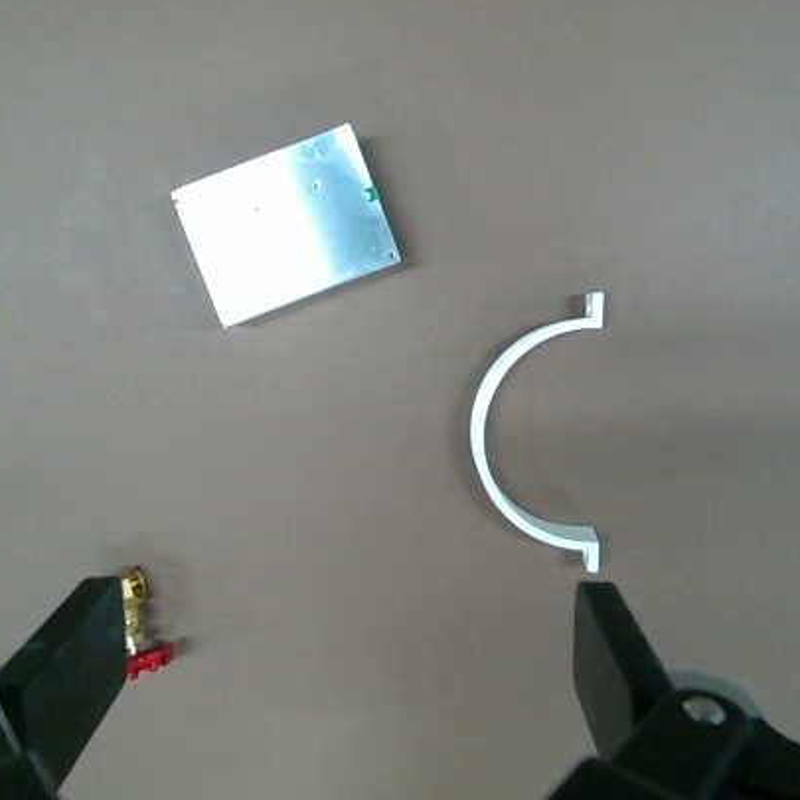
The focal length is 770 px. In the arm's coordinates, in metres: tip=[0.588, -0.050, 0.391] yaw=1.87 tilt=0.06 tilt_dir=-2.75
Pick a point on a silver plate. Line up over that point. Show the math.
Silver plate: pixel (291, 226)
Where the gripper would land: (387, 401)
Error right in the image: about -0.061 m
Error up in the image: about 0.125 m
Image right, in the arm's axes = (cos(yaw), sin(yaw)) = (cos(1.87), sin(1.87)) = (-0.295, 0.956)
Image up, in the arm's axes = (-sin(yaw), cos(yaw)) = (-0.956, -0.295)
Move = error right * image right + error up * image up = -0.061 * (-0.295, 0.956) + 0.125 * (-0.956, -0.295) = (-0.102, -0.095) m
Goal = tip + move = (0.588, -0.050) + (-0.102, -0.095) = (0.486, -0.145) m
Distance to move = sqrt((-0.102)^2 + (-0.095)^2) = 0.139 m
Lined up before the move (within 0.02 m)? 0.139 >= 0.02, so no
